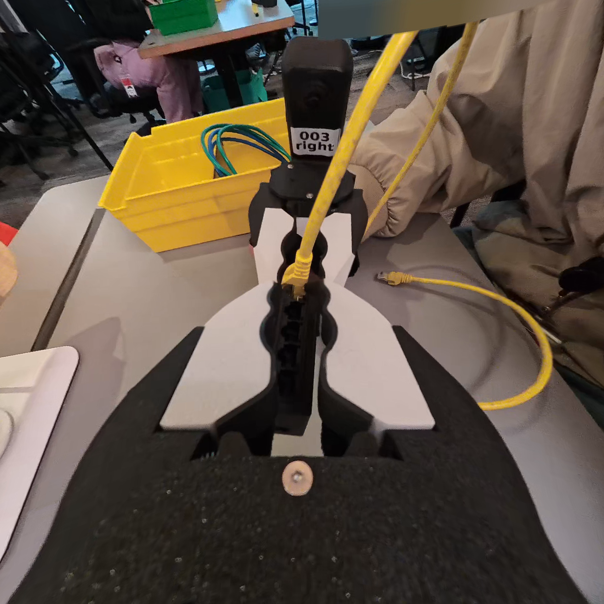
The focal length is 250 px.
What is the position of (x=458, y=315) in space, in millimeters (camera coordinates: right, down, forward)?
(178, 16, 289)

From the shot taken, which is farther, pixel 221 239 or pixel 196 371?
pixel 221 239

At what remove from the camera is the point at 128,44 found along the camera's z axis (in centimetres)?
149.9

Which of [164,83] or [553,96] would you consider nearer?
[553,96]

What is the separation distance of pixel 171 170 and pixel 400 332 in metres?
0.555

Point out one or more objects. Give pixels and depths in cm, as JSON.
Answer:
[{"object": "yellow bin", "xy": [182, 202], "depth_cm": 34.0}, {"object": "yellow plug", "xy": [298, 276], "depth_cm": 13.9}, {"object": "grey counter", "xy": [156, 300], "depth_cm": 36.1}, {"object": "switch", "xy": [293, 355], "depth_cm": 13.9}]

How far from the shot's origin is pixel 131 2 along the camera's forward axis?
54.31 inches

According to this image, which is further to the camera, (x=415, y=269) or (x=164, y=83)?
(x=164, y=83)

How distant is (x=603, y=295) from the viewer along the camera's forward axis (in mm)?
288

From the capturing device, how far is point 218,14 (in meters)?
1.428

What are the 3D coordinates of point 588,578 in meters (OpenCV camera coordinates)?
(0.195, 0.189, 0.173)

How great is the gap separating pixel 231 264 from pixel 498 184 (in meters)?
0.404

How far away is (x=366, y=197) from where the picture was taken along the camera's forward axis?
1.033 ft

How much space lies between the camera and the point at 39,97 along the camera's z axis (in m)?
2.306

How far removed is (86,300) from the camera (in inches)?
14.90

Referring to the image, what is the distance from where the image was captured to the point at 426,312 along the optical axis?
29.6cm

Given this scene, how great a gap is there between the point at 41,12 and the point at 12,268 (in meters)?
2.155

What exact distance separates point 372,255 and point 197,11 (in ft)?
5.583
